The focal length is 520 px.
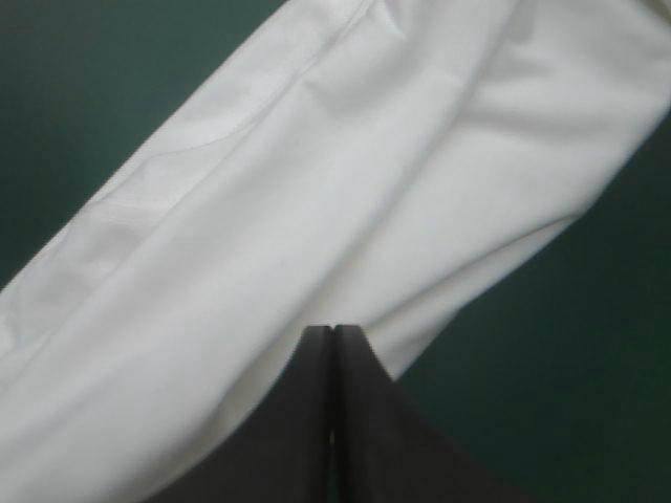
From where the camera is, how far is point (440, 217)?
0.727ft

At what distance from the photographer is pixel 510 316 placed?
0.225 meters

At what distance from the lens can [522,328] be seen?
22.5 cm

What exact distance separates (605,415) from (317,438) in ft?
0.662

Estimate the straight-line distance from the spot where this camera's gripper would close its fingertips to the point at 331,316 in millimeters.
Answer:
98

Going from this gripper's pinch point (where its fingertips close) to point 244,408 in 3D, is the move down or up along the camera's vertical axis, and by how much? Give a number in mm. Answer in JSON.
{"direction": "down", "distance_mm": 44}

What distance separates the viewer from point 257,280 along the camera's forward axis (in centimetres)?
21.6

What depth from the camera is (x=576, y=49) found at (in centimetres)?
23.1

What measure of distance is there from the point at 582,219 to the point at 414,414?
180mm

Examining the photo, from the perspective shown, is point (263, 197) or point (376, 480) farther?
point (263, 197)

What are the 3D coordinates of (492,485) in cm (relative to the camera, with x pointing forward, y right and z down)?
(6.1, 1.9, 3.1)

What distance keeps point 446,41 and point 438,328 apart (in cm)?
12.4

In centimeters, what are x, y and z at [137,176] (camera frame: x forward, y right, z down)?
(21.7, -8.0, -2.1)

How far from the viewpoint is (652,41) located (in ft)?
0.768

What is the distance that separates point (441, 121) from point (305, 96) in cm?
5.9

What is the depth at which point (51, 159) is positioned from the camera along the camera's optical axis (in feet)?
0.701

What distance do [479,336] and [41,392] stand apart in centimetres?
18.0

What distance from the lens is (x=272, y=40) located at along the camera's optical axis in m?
0.223

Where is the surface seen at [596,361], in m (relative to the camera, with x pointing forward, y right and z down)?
(0.227, 0.115, 0.059)

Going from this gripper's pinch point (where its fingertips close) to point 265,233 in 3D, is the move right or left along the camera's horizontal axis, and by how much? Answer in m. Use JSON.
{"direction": "left", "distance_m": 0.029}

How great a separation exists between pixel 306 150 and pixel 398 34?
6.4 centimetres

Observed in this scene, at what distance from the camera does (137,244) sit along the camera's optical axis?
0.708 feet

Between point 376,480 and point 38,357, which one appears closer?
point 376,480

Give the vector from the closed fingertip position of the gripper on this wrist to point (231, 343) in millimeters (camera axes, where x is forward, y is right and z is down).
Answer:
(94, -43, 17)

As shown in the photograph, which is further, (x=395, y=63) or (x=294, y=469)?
(x=395, y=63)
